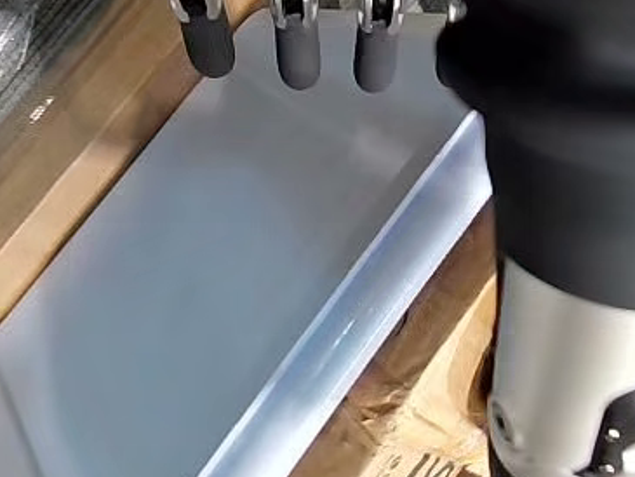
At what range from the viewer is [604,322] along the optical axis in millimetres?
80

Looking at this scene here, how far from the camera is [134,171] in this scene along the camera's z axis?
44.6cm

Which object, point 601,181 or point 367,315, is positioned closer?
point 601,181

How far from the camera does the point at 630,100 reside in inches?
2.22

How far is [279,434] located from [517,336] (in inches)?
6.56

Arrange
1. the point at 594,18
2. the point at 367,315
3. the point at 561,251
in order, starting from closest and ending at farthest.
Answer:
the point at 594,18 → the point at 561,251 → the point at 367,315

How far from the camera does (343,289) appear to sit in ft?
0.840

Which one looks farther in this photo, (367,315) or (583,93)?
(367,315)

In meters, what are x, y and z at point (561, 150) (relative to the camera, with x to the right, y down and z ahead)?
(0.031, -0.011, 0.065)

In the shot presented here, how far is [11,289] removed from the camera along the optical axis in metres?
0.443

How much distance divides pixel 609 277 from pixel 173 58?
450 mm

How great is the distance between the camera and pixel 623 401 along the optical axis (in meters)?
0.093

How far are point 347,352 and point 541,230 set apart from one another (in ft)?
0.558

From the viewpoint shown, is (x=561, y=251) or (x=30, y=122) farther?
(x=30, y=122)

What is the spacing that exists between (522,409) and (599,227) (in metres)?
0.056

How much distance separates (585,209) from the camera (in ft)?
0.227

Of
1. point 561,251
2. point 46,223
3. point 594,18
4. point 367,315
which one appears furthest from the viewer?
point 46,223

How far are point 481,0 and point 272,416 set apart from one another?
0.216 m

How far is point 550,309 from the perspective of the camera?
0.086m

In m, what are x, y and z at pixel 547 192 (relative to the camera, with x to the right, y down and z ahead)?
(0.033, -0.007, 0.072)

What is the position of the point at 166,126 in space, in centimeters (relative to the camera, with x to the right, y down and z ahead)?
(-12.8, -9.6, 45.4)

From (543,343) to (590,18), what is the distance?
0.195ft

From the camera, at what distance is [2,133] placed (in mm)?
520
